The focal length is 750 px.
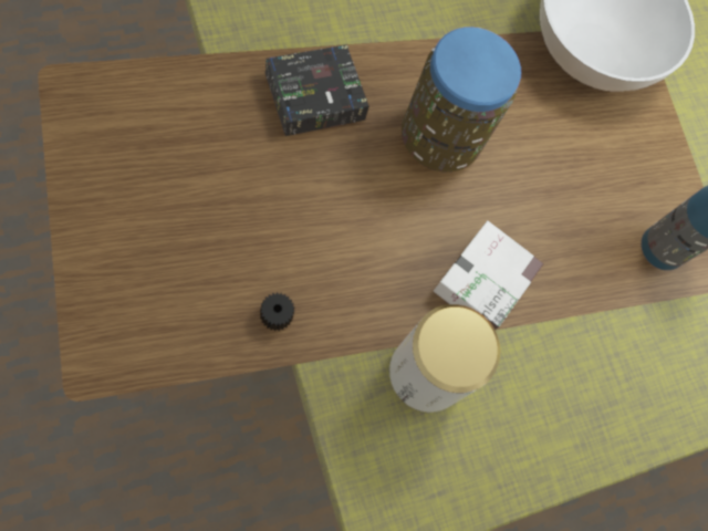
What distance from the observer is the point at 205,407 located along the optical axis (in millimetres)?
1457

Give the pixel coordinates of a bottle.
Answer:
(701, 221)

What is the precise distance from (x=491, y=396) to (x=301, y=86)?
0.360 m

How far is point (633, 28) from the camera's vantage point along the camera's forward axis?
2.838 ft

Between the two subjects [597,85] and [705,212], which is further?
[597,85]

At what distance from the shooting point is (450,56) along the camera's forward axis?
66.7 centimetres

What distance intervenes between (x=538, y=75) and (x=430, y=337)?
391 mm

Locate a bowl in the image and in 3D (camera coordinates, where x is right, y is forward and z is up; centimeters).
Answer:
[617, 40], at (31.1, 86.7, 26.6)

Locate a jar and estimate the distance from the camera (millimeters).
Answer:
(460, 99), 656 millimeters

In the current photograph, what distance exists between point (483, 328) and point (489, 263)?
123 mm

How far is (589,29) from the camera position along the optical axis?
2.843 feet

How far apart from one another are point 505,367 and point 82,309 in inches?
15.54

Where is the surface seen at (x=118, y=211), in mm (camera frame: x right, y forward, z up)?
(-221, 716, 50)

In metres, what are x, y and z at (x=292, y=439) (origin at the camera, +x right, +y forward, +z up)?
(-0.119, 1.459, -0.338)

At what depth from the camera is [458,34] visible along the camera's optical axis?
0.677 metres

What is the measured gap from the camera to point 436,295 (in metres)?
0.732

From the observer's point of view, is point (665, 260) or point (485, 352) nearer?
point (485, 352)

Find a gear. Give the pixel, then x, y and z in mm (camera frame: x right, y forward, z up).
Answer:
(279,305), at (-68, 688, -37)

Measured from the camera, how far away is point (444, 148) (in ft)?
2.392

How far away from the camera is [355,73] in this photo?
30.34 inches

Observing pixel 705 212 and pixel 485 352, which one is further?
pixel 705 212
